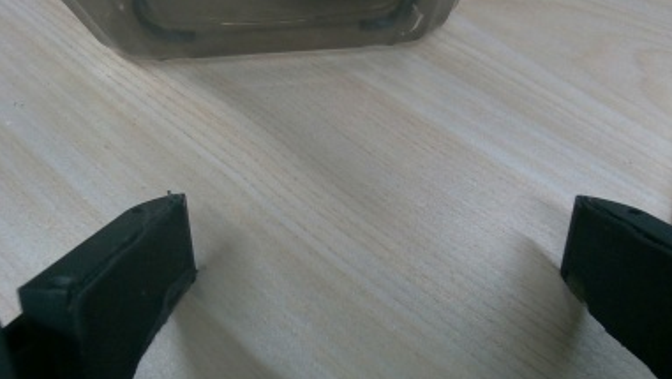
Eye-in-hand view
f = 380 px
the spot at 186,316 depth value: 9.5 centimeters
the spot at 422,164 depth: 11.2 centimeters
distance between the spot at 648,32 and the spot at 448,60: 7.5 centimeters
the spot at 448,60 or the spot at 106,203 farther away: the spot at 448,60
the spot at 648,32 depth (from camera): 13.3 centimeters
depth of the spot at 283,235: 10.3 centimeters
